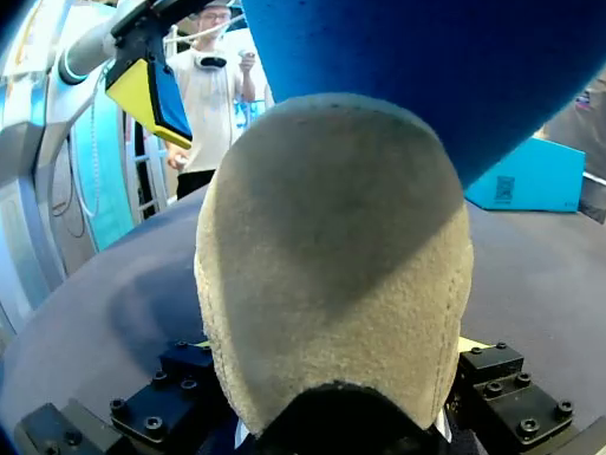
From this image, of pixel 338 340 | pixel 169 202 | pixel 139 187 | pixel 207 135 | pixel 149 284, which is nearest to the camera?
pixel 338 340

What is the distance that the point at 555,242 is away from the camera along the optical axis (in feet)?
0.655

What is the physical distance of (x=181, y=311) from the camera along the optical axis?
0.177 metres

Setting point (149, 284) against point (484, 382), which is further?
point (149, 284)

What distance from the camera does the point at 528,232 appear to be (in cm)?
23.9

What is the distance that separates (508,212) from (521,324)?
29.9cm

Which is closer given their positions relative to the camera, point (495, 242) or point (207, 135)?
point (495, 242)

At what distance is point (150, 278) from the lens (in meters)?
0.229

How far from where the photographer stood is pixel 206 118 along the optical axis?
1026 millimetres

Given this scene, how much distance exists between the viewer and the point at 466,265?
0.054 meters

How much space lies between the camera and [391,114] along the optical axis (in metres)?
0.051

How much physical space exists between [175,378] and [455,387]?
0.095 m

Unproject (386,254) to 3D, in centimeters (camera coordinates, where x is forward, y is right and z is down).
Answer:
(4.9, 1.7, 0.6)

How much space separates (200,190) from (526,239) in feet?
2.380

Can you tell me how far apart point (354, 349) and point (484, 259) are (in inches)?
8.92

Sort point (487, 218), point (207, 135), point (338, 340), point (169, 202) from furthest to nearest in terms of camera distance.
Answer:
point (169, 202), point (207, 135), point (487, 218), point (338, 340)

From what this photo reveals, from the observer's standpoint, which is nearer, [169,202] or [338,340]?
[338,340]

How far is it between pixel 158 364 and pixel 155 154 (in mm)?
1499

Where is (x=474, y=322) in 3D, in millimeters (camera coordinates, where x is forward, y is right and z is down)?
(129, 113, 63)

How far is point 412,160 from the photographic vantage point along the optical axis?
1.97 inches

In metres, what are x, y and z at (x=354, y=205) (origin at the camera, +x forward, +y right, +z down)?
(0.050, 0.011, -0.005)

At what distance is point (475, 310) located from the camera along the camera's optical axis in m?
0.139

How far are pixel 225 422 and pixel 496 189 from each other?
1.469ft
